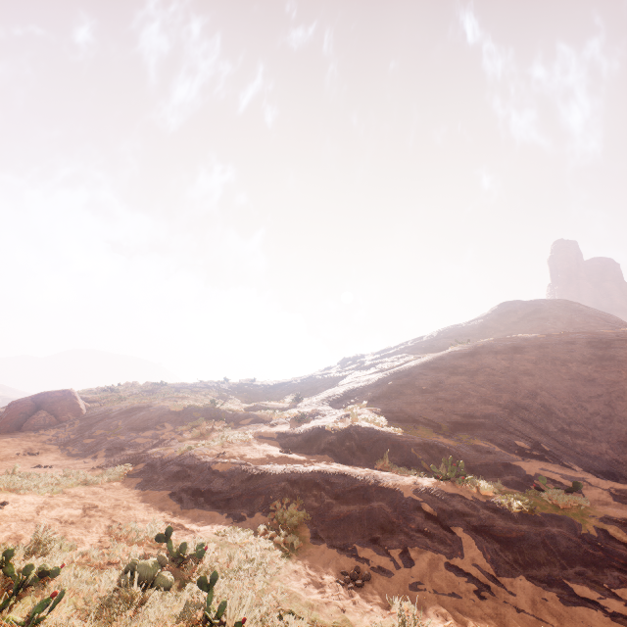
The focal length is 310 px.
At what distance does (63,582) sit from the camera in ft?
11.9

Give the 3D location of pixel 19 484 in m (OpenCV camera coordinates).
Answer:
(-7.42, 4.31, 7.90)

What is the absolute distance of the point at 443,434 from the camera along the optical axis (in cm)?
1084

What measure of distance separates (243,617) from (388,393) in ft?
41.5

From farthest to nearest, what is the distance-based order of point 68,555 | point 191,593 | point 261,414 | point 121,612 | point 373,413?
point 261,414, point 373,413, point 68,555, point 191,593, point 121,612

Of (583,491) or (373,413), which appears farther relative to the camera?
(373,413)

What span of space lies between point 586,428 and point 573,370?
3.18 m

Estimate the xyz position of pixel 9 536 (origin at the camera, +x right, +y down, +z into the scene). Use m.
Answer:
(-4.82, 3.53, 4.96)

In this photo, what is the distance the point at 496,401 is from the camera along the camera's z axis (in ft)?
41.8

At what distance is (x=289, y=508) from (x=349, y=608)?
2844 mm

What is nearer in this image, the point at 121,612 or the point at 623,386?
the point at 121,612

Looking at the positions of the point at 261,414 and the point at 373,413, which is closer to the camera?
the point at 373,413

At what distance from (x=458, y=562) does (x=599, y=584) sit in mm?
1827

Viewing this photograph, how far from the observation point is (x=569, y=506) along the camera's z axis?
5.91 metres

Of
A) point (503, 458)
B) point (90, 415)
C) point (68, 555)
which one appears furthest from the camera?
point (90, 415)

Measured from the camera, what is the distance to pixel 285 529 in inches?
240

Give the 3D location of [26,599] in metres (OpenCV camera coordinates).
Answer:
(-3.06, 3.05, 3.35)

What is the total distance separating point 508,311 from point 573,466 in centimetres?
2597

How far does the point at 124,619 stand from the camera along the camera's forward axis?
329 cm

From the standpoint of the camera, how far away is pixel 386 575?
4.71 meters

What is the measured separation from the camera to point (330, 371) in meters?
31.8

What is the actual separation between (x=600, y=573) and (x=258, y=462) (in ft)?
23.6

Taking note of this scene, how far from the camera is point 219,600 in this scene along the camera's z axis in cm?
394
